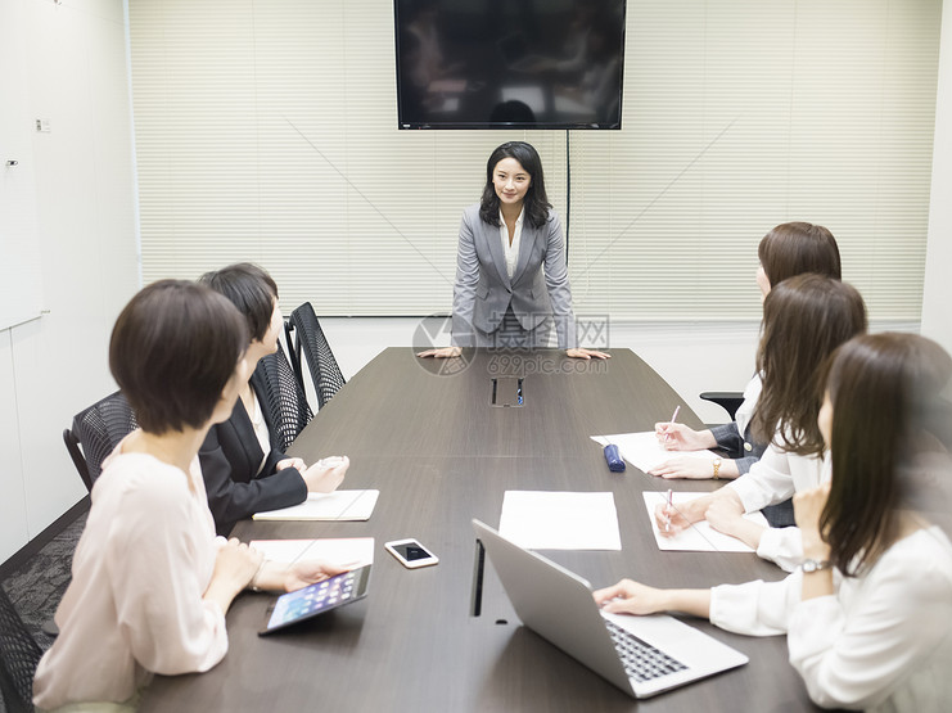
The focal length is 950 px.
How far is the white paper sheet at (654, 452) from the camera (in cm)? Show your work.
Opposite edges: (590, 438), (717, 456)
True size ≈ 34.7 cm
Size in pixels = √((717 − 590)² + (456 − 438)²) = 128 px
Distance = focal length × true size ÷ size in pixels = 950 × 34.7 ÷ 128 = 257.5 cm
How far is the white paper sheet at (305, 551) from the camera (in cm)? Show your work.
Opposite edges: (251, 546), (375, 544)
True size ≈ 24.6 cm
Size in pixels = √((375 − 251)² + (546 − 544)²) = 124 px
Distance = focal length × true size ÷ size in pixels = 950 × 24.6 ÷ 124 = 188.5 cm
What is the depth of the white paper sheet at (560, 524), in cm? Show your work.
Opposite edges: (499, 520), (618, 520)
True size ≈ 25.7 cm
Size in pixels = 618 − 499 = 119 px
Distance = focal length × true size ÷ size in pixels = 950 × 25.7 ÷ 119 = 205.2 cm
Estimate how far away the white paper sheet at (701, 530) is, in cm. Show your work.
Opposite edges: (650, 520), (768, 524)
True size ≈ 24.2 cm
Size in pixels = √((768 − 650)² + (524 − 520)²) = 118 px
Distance = focal length × true size ÷ size in pixels = 950 × 24.2 ÷ 118 = 194.8 cm
